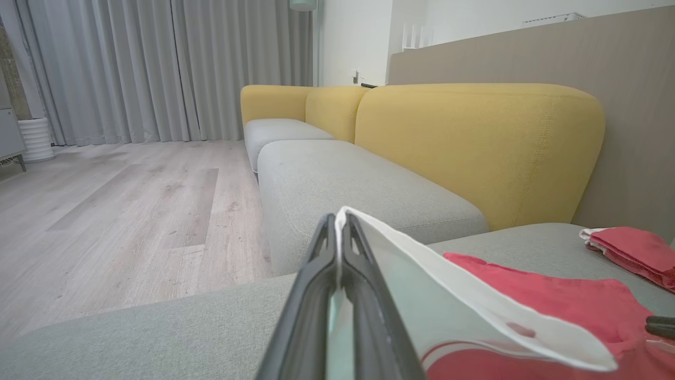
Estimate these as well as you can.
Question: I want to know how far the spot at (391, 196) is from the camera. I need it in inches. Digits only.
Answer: 27.5

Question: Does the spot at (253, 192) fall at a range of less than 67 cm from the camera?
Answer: No

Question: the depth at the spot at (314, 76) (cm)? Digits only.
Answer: 329.3

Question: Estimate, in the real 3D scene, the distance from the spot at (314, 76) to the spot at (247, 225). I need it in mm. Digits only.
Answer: 2674

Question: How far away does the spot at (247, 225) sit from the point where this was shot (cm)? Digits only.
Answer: 125.3

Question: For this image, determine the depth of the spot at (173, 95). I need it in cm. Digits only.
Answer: 290.3

